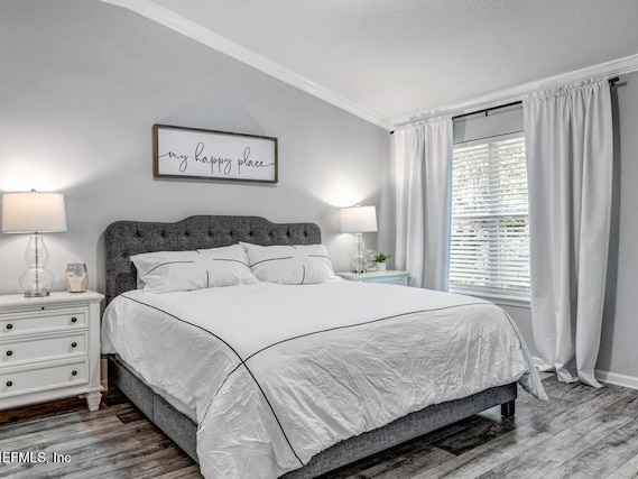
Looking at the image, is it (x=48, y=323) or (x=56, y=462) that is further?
(x=48, y=323)

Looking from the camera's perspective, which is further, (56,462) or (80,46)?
(80,46)

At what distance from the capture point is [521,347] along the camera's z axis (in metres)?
2.87

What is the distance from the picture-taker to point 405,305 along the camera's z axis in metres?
2.65

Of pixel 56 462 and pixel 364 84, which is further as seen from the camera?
pixel 364 84

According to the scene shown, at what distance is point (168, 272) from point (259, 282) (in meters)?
0.70

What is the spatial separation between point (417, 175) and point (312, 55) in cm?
162

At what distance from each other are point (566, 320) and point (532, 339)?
499mm

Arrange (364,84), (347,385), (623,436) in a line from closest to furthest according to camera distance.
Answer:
(347,385) < (623,436) < (364,84)

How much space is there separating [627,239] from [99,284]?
3.87 meters

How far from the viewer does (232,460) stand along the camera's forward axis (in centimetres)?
175

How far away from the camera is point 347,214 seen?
4796mm

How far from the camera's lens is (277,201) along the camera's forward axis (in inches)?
176

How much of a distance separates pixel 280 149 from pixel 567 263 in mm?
2574

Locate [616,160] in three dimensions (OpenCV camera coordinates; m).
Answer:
(2.20, -0.58, 3.66)

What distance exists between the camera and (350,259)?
5.04 meters

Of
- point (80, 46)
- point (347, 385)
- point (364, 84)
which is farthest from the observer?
point (364, 84)

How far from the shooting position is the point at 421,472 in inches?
89.5

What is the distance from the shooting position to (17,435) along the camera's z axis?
267cm

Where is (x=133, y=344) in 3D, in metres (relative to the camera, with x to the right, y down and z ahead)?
(-1.08, 0.62, 2.79)

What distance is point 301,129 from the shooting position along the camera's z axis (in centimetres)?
463

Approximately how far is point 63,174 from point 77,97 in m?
0.57

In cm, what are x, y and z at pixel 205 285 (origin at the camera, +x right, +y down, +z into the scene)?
(-80, 32, 337)
